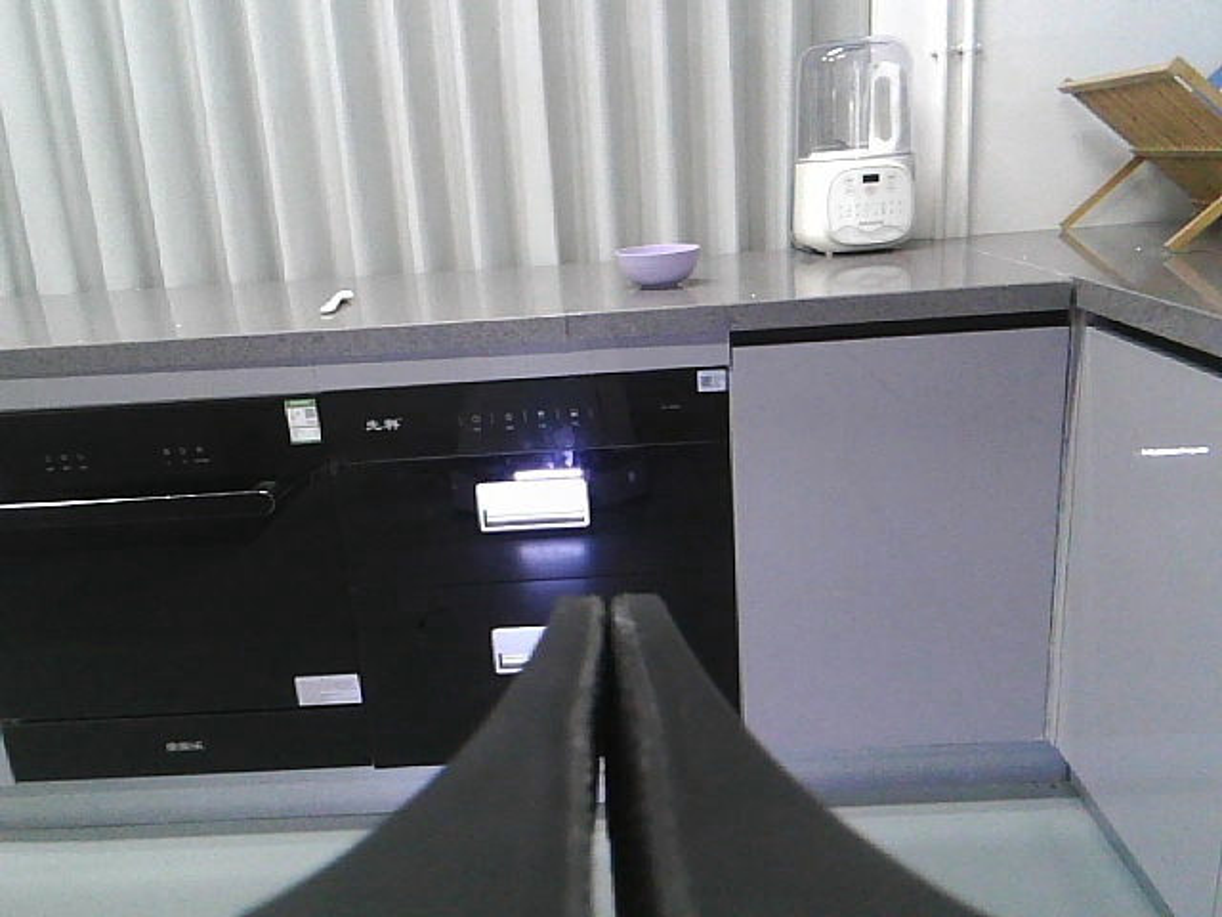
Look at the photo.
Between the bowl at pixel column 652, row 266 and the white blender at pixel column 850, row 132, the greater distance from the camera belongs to the white blender.
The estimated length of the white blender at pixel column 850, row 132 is 0.36 m.
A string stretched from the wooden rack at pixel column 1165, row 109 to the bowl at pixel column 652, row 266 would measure 0.85 m.
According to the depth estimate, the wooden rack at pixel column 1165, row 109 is 1.50 m from the camera.
